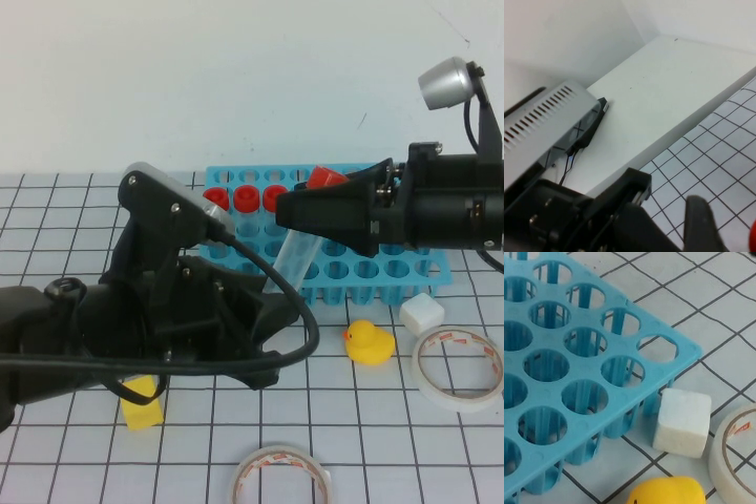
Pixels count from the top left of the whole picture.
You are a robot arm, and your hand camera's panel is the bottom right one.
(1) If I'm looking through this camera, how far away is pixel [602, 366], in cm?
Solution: 34.9 cm
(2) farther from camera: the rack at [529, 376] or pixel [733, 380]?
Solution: pixel [733, 380]
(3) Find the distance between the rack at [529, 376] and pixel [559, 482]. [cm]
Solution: 7.1 cm
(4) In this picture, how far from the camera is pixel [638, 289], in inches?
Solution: 19.8 in
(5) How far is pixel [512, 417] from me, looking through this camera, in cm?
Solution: 30.5 cm
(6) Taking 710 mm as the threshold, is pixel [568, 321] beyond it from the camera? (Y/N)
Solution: N
